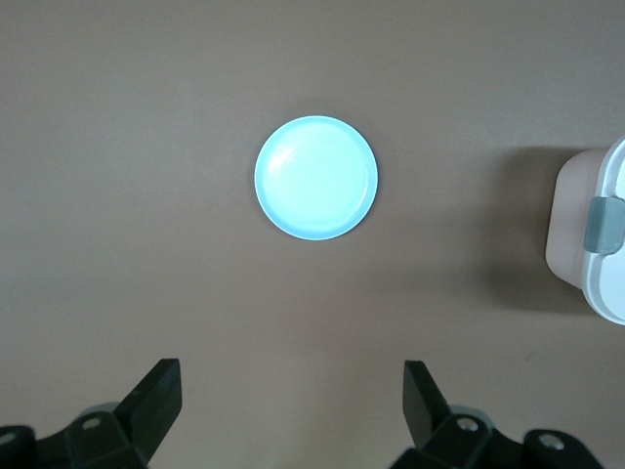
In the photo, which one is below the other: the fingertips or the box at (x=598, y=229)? The fingertips.
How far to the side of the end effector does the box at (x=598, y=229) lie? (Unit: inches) 13.2 in right.
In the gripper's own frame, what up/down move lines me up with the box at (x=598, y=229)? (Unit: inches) 2.0 in up.
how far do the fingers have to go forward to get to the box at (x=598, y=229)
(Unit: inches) 10.7 in.
